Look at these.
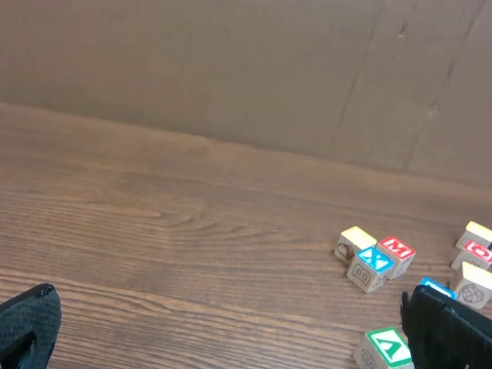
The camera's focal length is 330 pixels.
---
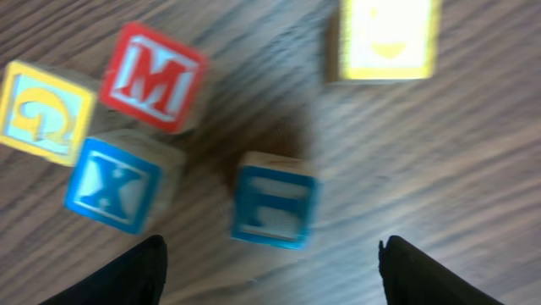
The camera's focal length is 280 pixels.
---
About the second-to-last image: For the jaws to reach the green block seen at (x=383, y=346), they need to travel 11.8 cm to the right, 14.8 cm down and 10.0 cm forward.
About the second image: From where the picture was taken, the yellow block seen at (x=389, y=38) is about 9.5 cm away.
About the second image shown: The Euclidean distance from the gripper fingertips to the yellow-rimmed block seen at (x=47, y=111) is 9.3 cm.
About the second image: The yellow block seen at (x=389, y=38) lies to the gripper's right.
